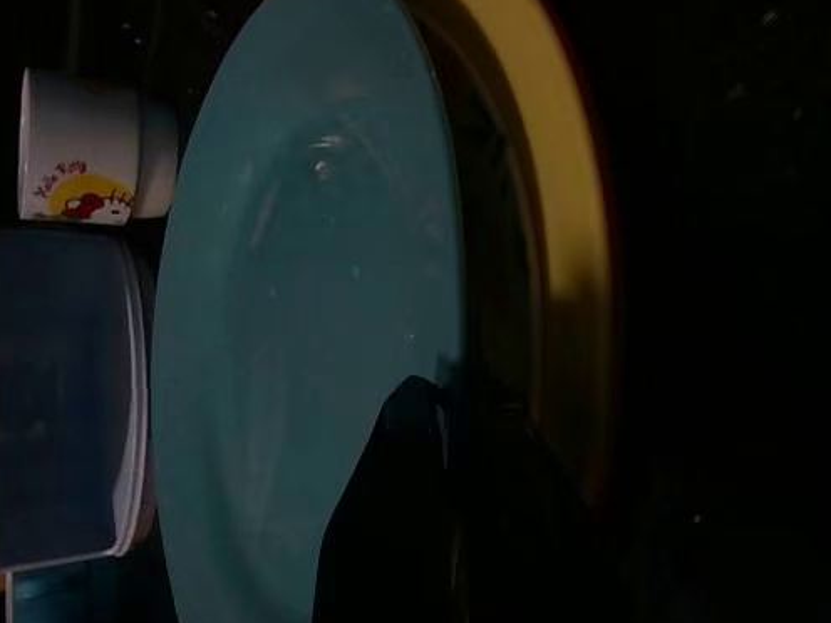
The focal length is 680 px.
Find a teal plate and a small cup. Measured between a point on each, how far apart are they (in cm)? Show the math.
Teal plate: at (312, 282), depth ≈ 19.3 cm
Small cup: at (77, 124), depth ≈ 35.5 cm
Offset across the image ≈ 16.8 cm
Depth offset = 35.5 − 19.3 = 16.2 cm
Straight-line distance = √(offset across the image² + depth offset²) = √(16.8² + 16.2²) = 23.3 cm
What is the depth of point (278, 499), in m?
0.203
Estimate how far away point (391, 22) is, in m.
0.137
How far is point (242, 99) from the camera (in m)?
0.209
